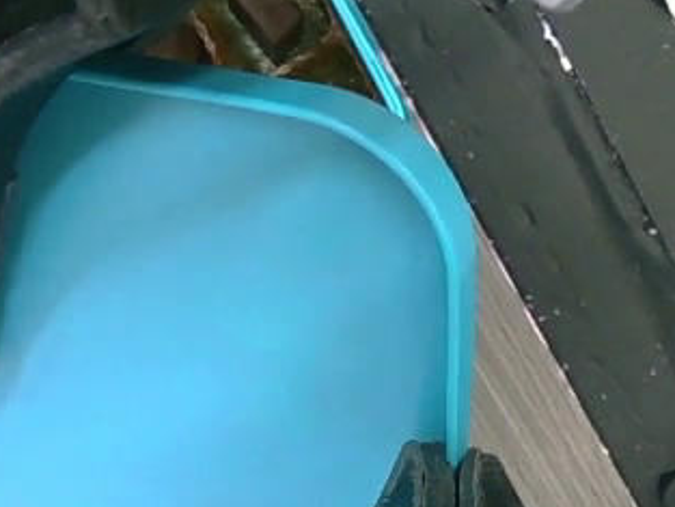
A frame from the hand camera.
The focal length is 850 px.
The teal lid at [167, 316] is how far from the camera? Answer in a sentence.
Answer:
The camera is 14.8 cm from the teal lid at [167, 316].
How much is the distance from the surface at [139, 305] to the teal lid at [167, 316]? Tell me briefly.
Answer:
Around 0.5 cm.
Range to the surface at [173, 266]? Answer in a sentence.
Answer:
I'd say 14.1 cm.
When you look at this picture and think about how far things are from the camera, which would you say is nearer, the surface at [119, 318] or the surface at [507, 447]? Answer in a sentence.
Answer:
The surface at [119, 318] is in front.
